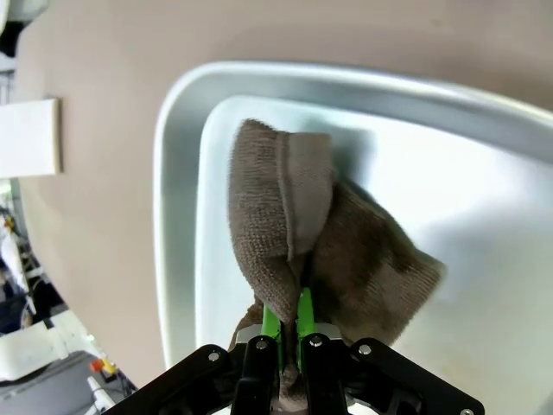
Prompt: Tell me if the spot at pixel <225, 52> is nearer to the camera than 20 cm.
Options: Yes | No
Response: Yes

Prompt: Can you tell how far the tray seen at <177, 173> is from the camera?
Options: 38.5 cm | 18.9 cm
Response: 18.9 cm

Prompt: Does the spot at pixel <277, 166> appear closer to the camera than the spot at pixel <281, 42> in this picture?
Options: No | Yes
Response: Yes

